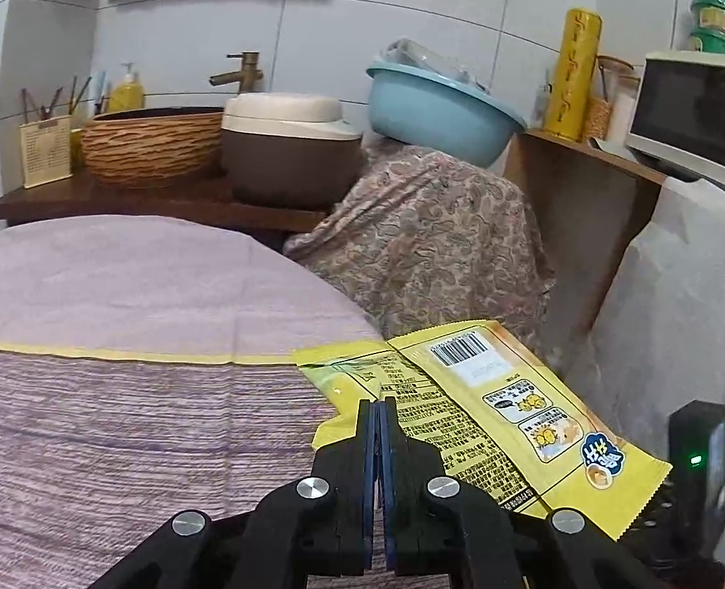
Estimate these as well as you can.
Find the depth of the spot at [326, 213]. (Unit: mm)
The depth is 648 millimetres.
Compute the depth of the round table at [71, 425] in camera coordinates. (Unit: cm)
The depth is 20.5 centimetres.
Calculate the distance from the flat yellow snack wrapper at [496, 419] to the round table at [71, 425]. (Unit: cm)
Roughly 25.9 centimetres.
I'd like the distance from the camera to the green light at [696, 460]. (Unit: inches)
Close to 5.6 inches.
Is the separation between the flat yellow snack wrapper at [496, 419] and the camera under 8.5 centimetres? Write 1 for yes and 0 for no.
0
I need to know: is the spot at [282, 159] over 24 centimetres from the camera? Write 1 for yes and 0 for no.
1
